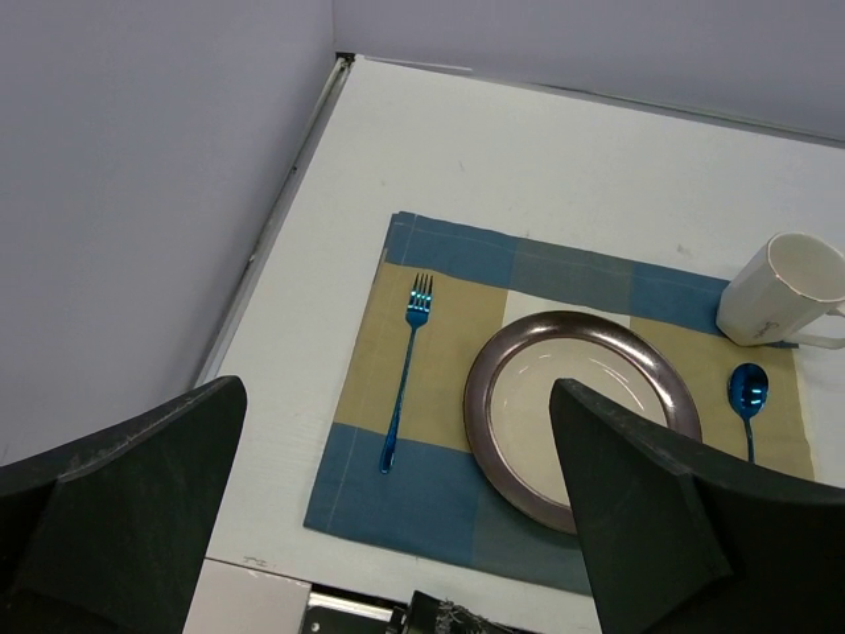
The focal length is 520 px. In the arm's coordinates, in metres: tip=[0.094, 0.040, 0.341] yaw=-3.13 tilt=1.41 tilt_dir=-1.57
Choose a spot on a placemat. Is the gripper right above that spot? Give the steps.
Placemat: at (436, 509)
Spot straight below the gripper: (390, 541)
Offset right in the image ≈ 0.039 m
Offset up in the image ≈ 0.027 m
Image right, in the arm's axes = (cos(yaw), sin(yaw)) = (cos(-3.13), sin(-3.13)) = (-1.000, -0.012)
Image up, in the arm's axes = (-sin(yaw), cos(yaw)) = (0.012, -1.000)
Move = offset right × image right + offset up × image up = 0.039 × (-1.000, -0.012) + 0.027 × (0.012, -1.000) = (-0.039, -0.027) m
Goal = tip + move = (0.094, 0.040) + (-0.039, -0.027) = (0.055, 0.013) m
Length of the move = √((-0.039)² + (-0.027)²) = 0.047 m
Lined up (within 0.02 m)? 0.047 ≥ 0.02, so no
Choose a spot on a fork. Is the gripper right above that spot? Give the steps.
Fork: at (417, 311)
Spot straight below the gripper: (390, 541)
Offset right in the image ≈ 0.023 m
Offset up in the image ≈ 0.230 m
Image right, in the arm's axes = (cos(yaw), sin(yaw)) = (cos(-3.13), sin(-3.13)) = (-1.000, -0.012)
Image up, in the arm's axes = (-sin(yaw), cos(yaw)) = (0.012, -1.000)
Move = offset right × image right + offset up × image up = 0.023 × (-1.000, -0.012) + 0.230 × (0.012, -1.000) = (-0.020, -0.230) m
Goal = tip + move = (0.094, 0.040) + (-0.020, -0.230) = (0.074, -0.190) m
Length of the move = √((-0.020)² + (-0.230)²) = 0.231 m
Lined up (within 0.02 m)? 0.231 ≥ 0.02, so no
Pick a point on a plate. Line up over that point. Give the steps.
Plate: at (541, 349)
Spot straight below the gripper: (390, 541)
Offset right in the image ≈ 0.148 m
Offset up in the image ≈ 0.181 m
Image right, in the arm's axes = (cos(yaw), sin(yaw)) = (cos(-3.13), sin(-3.13)) = (-1.000, -0.012)
Image up, in the arm's axes = (-sin(yaw), cos(yaw)) = (0.012, -1.000)
Move = offset right × image right + offset up × image up = 0.148 × (-1.000, -0.012) + 0.181 × (0.012, -1.000) = (-0.146, -0.183) m
Goal = tip + move = (0.094, 0.040) + (-0.146, -0.183) = (-0.052, -0.143) m
Length of the move = √((-0.146)² + (-0.183)²) = 0.234 m
Already lined up (within 0.02 m)? 0.234 ≥ 0.02, so no
